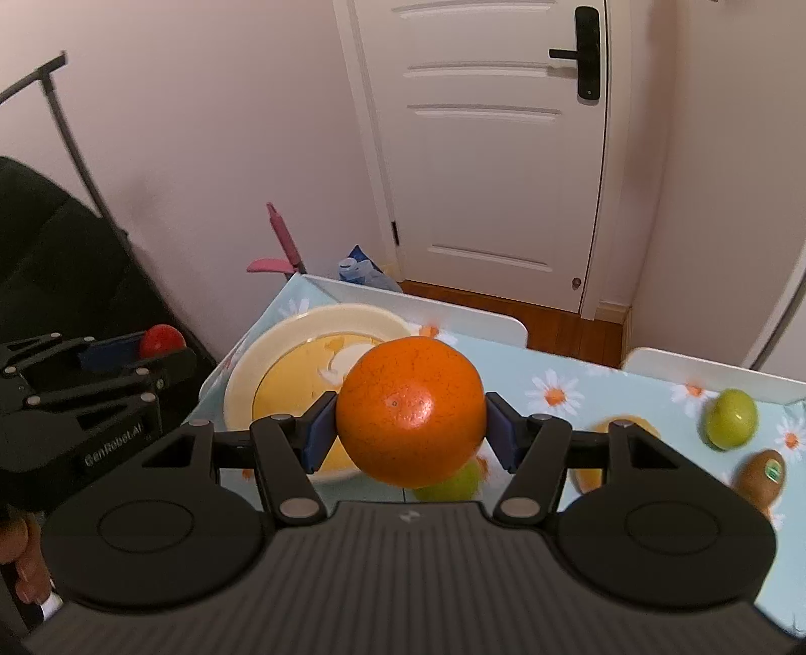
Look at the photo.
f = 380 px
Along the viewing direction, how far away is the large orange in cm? 11.3
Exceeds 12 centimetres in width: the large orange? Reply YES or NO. NO
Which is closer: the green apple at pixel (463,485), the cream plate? green apple
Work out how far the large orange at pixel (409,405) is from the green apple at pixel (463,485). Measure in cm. 16.2
